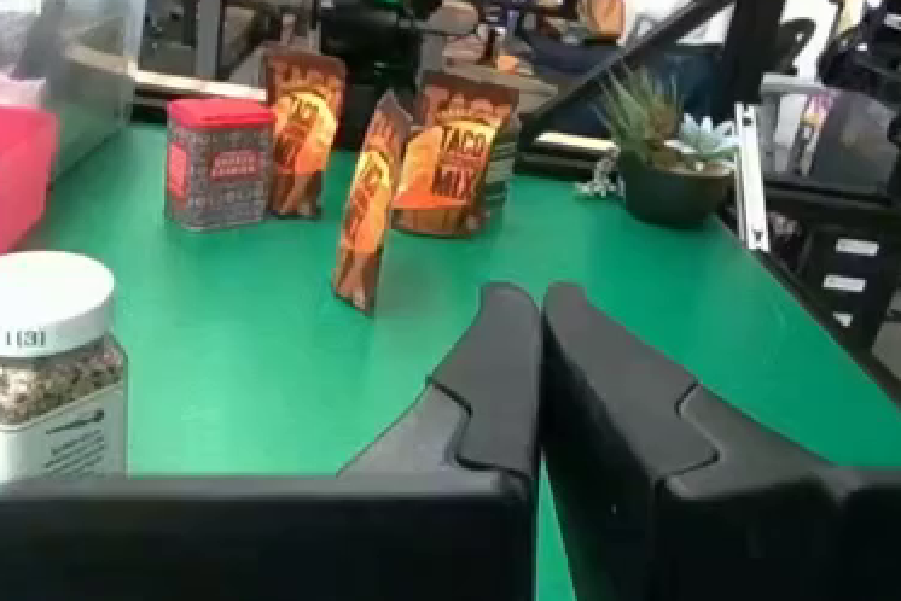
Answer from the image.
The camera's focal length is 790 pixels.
(1) up or down in the picture so the gripper points at the jar @ <35, 365>
Answer in a sentence.
Solution: As shown by the wrist cam, the gripper reaches the jar @ <35, 365> in aim by moving down.
(2) How much left-right adjustment before the fingers are lined up with the white cap? Answer in cm. Answer in a sentence.
Solution: The off-center distance of the white cap from the gripper centerline is 15.1 centimetres to the left.
(3) Determine the axial distance between the fingertips and the white cap. Answer in cm. Answer in a sentence.
Solution: To be level with the white cap, the gripper must still advance 12.9 centimetres.
(4) Please estimate how far the jar @ <35, 365> lies ahead of the gripper tips along its pointing axis. Answer in cm. Answer in a sentence.
Solution: Along the gripper's pointing direction, the jar @ <35, 365> lies ahead of the fingertips by 11.8 centimetres.
(5) lateral offset of the jar @ <35, 365> from the gripper fingers? Answer in cm. Answer in a sentence.
Solution: The lateral offset of the jar @ <35, 365> from the gripper fingertips is 14.7 centimetres to the left.
